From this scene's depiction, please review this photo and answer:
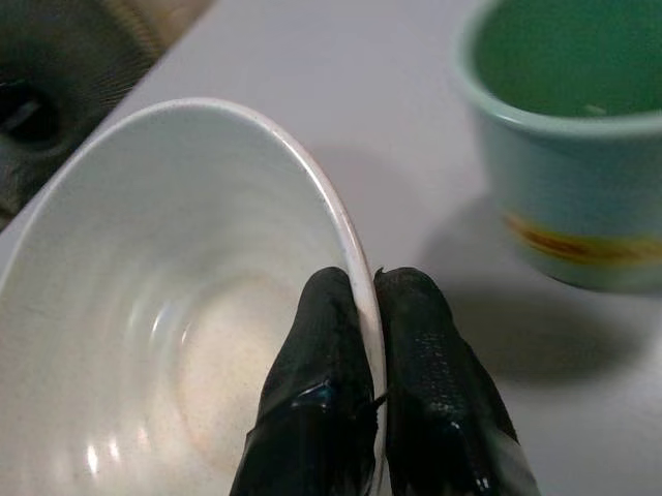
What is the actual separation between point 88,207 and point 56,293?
0.034 meters

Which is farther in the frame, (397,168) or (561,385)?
(397,168)

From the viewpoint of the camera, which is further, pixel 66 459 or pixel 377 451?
pixel 66 459

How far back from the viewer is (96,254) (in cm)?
16.4

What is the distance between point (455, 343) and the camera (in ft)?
0.216

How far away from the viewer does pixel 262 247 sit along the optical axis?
0.498ft

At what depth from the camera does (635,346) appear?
134mm

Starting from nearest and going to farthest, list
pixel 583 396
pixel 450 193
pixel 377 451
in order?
pixel 377 451
pixel 583 396
pixel 450 193

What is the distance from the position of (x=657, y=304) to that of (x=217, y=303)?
0.503 ft

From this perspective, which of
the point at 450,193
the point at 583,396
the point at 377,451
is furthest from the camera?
the point at 450,193

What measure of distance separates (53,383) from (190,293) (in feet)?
0.189

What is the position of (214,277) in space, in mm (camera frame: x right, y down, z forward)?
(-45, 13, 165)

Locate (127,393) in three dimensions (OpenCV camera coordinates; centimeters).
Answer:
(-7.6, 5.6, 15.7)

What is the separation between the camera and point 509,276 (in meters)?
0.160

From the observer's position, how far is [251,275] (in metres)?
0.160

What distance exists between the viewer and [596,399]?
5.20 inches

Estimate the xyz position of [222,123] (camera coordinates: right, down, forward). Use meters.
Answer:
(-0.029, -0.033, 0.113)

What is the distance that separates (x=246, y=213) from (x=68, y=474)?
0.390 feet

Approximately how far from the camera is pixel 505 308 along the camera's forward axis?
156 mm

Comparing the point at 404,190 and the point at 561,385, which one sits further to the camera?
the point at 404,190

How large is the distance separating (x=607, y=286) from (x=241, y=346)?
5.18 inches

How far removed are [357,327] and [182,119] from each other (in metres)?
0.087

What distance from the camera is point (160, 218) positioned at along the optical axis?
6.22 inches
